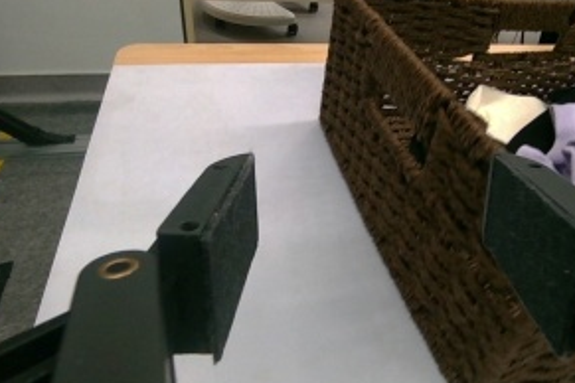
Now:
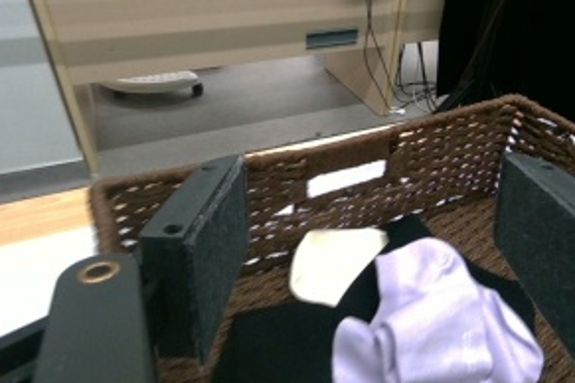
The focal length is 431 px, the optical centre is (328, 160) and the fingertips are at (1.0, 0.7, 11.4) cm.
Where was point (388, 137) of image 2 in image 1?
[573, 7]
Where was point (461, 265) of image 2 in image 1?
out of view
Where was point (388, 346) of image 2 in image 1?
out of view
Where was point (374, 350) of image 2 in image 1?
[557, 166]
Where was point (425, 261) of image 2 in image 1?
out of view
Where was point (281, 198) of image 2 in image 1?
[467, 43]
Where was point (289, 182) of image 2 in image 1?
[477, 29]
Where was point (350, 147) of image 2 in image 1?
[539, 6]
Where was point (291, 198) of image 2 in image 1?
[475, 45]
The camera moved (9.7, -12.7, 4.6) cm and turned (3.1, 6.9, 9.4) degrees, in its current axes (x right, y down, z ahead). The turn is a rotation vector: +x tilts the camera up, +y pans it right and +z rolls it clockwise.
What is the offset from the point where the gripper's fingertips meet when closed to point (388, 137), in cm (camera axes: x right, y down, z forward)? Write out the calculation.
Match in image 1: (573, 7)
Lens distortion: small
Without the rotation = (573, 7) rotated by (-3.1, -6.9, -9.4) degrees = (481, 9)
Shift in y = 9 - 137 = -128 px
Pixels from centre = 9 - 160 = -151 px
Depth = (focal length · move down - pixels from centre · move ahead) / shift = (431 · (-12.7) - (-151) · 4.6) / (-128) = (-5473.7 - (-694.6)) / (-128) = -4779.1 / (-128) = 37.3 cm
Right of the camera = (x - centre x) · depth / focal length = (388 - 328) · 37.3 / 431 = 5.2 cm
Down from the camera = (y - centre y) · depth / focal length = (137 - 160) · 37.3 / 431 = -2.0 cm
Offset = (right, down, depth) - fingertips = (5.2, -2.0, 37.3) - (1.0, 0.7, 11.4) = (4.2, -2.7, 25.9) cm
Is that point where the fingertips would close? no
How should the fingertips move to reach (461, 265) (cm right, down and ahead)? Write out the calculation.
Match in image 1: out of view, so can't triangulate
Depth ≈ 32.7 cm
Right of the camera = (x - centre x) · depth / focal length = (461 - 328) · 32.7 / 431 = 10.1 cm
Down from the camera = (y - centre y) · depth / focal length = (265 - 160) · 32.7 / 431 = 8.0 cm
Offset = (right, down, depth) - fingertips = (10.1, 8.0, 32.7) - (1.0, 0.7, 11.4) = (9.1, 7.3, 21.3) cm
Is that point where the fingertips would close? no
